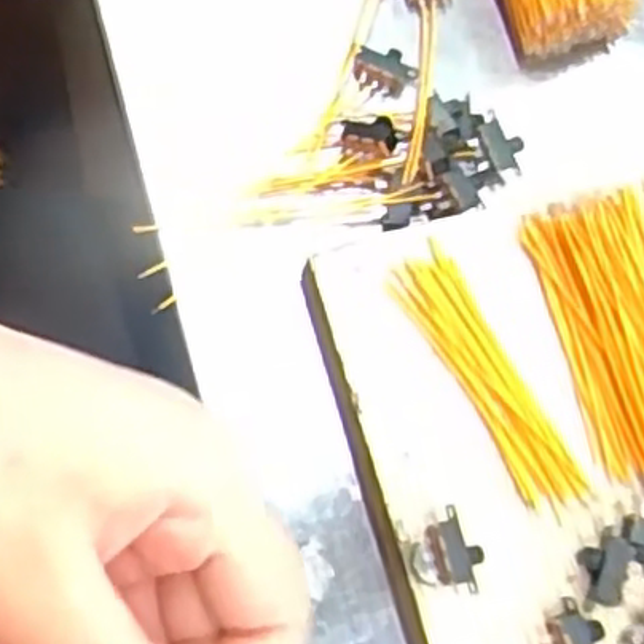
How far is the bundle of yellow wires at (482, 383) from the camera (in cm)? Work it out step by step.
Endpoints: (409, 259), (568, 504)
Physical size ≈ 8.1 cm
Apparent size = sqrt((568 - 409)^2 + (504 - 259)^2) = 292 px
Focal length ≈ 990 px
Distance from the camera = focal length * physical size / apparent size = 990 * 8.1 / 292 = 27.5 cm
